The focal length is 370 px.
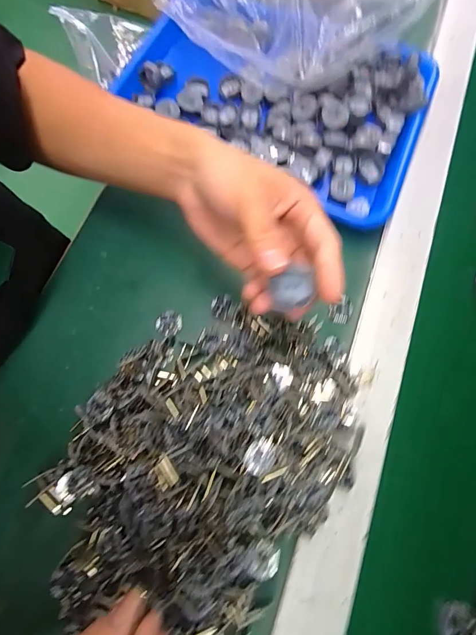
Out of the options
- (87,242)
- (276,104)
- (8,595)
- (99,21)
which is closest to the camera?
(8,595)

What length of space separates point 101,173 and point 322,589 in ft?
1.230

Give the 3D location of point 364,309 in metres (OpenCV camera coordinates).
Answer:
(0.123, -0.008, 0.362)

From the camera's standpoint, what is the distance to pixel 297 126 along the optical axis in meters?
0.397

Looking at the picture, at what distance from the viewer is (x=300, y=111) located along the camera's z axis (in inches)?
15.79

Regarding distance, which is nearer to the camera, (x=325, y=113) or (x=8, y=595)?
(x=8, y=595)

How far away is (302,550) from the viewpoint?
0.291 meters

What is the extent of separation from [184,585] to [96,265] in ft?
0.936

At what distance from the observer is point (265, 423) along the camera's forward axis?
0.304m

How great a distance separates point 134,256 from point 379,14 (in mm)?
328

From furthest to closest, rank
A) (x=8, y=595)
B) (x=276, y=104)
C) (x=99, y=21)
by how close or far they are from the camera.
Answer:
(x=99, y=21)
(x=276, y=104)
(x=8, y=595)

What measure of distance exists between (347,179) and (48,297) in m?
0.323

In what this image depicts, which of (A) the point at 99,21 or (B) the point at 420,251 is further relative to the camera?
(A) the point at 99,21

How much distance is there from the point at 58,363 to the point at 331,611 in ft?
0.987

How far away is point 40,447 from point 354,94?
0.459 metres

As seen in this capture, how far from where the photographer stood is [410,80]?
0.402m

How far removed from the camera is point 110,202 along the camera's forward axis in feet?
1.260

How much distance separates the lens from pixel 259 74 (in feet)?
1.368

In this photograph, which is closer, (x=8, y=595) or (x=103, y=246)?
(x=8, y=595)

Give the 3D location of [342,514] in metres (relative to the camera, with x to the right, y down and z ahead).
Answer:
(0.085, 0.158, 0.303)

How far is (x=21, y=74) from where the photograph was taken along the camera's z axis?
0.962ft

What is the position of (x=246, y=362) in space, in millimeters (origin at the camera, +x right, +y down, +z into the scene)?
(7, 38, 321)

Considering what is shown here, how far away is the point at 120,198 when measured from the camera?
1.263 ft
